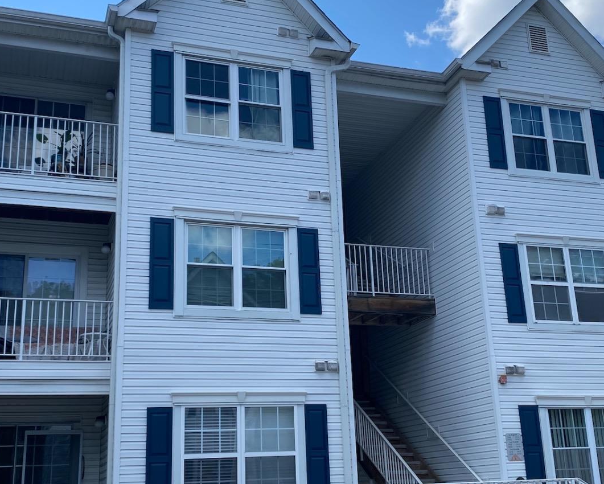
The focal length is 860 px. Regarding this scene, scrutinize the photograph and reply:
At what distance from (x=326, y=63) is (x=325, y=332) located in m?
5.53

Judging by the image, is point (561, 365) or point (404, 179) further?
point (404, 179)

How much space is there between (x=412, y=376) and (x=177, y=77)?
8.50 meters

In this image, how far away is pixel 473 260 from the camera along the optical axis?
17174mm

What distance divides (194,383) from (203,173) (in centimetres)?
382

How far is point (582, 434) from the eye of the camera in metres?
16.5

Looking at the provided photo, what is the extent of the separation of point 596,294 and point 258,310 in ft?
23.7

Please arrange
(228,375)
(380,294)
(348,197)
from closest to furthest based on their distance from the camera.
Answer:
(228,375), (380,294), (348,197)

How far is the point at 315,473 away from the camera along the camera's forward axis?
14709 mm

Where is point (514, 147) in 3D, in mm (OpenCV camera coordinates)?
(4500, -1995, 18121)

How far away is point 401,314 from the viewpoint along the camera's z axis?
18.6 m

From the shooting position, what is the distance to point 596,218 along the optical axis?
18197 millimetres

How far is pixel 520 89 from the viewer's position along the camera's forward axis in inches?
730

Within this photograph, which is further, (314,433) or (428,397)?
(428,397)

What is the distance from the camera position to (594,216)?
18197 mm

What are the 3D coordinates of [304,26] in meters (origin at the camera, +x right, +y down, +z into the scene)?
(0.05, -4.40, 17.49)

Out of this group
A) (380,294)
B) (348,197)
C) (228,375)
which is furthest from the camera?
(348,197)

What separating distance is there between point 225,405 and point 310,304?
94.1 inches

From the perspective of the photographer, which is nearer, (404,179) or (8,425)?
(8,425)

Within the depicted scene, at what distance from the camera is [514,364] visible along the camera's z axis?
16489 millimetres

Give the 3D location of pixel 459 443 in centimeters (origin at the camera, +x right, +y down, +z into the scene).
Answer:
(313, 400, 1723)

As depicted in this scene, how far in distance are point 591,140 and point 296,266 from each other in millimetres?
7602

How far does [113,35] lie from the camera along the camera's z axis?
1597 centimetres
